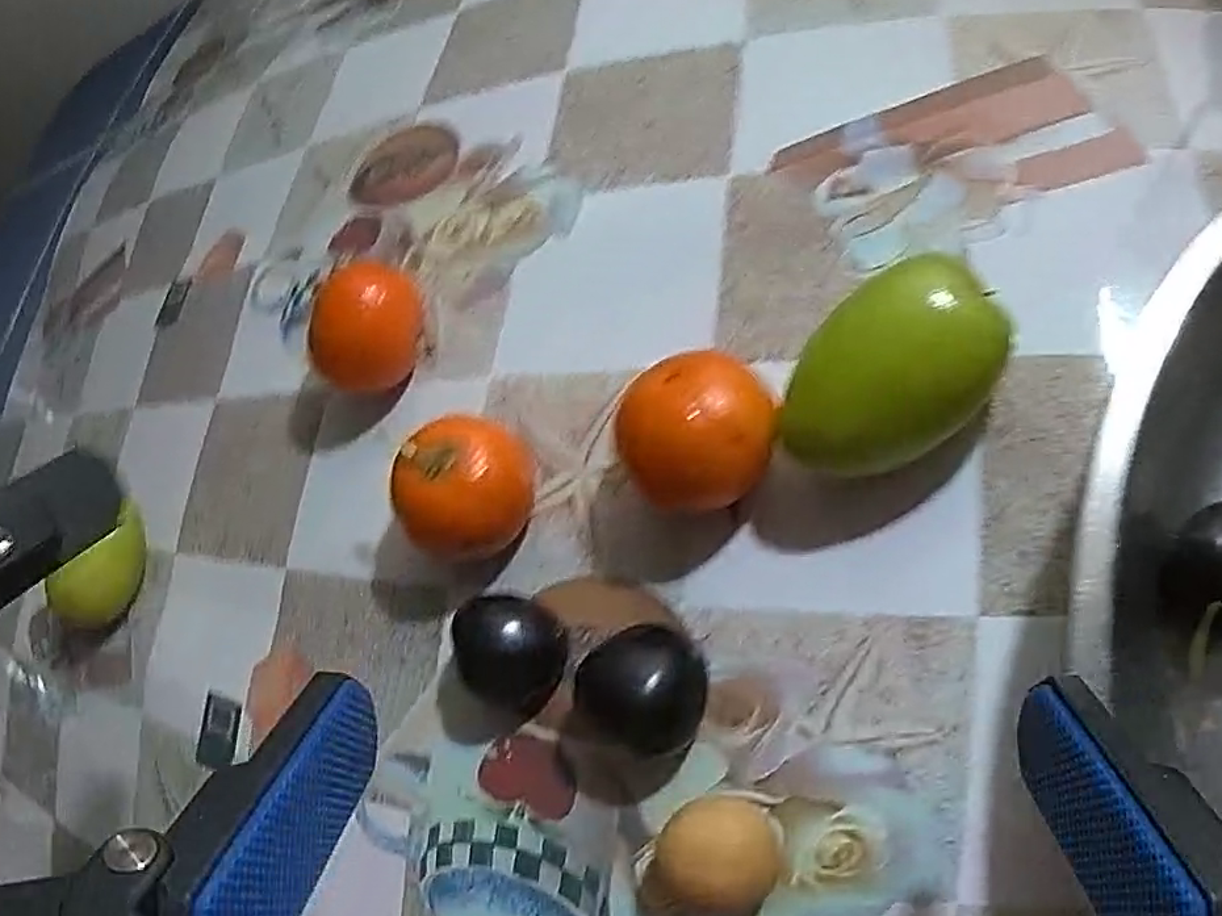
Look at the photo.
approx. length of the green mango at (903, 362): 0.05 m
the green mango at (903, 362) width across: 0.04 m
camera depth of the green mango at (903, 362): 0.16 m
